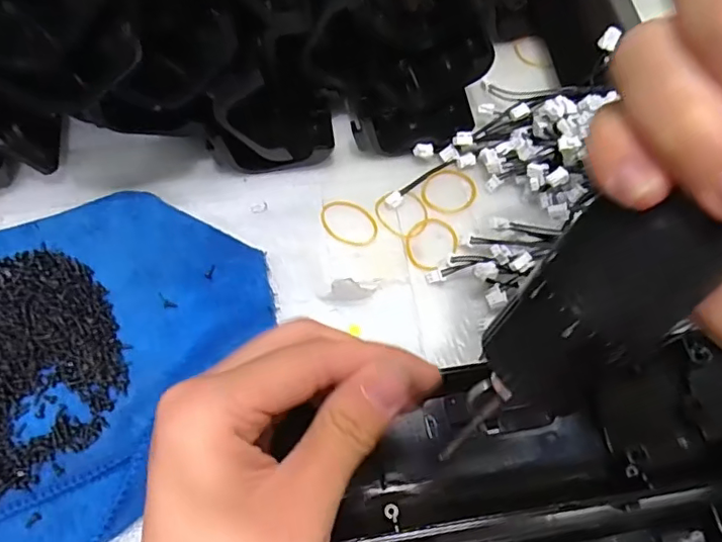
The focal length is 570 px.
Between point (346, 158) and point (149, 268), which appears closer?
point (149, 268)

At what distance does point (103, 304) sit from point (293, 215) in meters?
0.109

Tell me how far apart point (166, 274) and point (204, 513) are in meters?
0.165

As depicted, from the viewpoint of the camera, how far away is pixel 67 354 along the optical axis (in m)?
0.276

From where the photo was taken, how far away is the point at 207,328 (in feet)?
0.939

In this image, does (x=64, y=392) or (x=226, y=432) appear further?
(x=64, y=392)

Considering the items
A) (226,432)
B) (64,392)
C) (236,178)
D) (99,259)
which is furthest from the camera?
(236,178)

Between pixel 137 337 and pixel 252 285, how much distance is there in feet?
0.203

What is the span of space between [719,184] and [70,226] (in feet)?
0.989

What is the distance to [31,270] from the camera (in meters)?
0.294

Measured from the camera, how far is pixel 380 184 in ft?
1.085

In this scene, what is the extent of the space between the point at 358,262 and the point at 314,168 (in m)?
0.068

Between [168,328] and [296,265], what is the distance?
0.072 metres

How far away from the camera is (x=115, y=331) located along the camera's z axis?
0.937 feet

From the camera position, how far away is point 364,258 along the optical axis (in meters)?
0.314

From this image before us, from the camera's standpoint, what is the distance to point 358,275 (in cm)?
31.0

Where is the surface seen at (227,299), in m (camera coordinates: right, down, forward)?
(-0.068, 0.015, 0.291)

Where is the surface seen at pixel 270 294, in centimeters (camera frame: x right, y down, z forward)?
(-4.6, 1.2, 29.3)

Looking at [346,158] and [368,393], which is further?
[346,158]

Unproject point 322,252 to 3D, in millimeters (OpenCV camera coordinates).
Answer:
(-21, -10, 312)

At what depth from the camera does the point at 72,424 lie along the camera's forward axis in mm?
266

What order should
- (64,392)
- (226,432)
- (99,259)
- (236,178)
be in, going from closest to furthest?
(226,432), (64,392), (99,259), (236,178)

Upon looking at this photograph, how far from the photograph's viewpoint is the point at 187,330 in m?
0.286
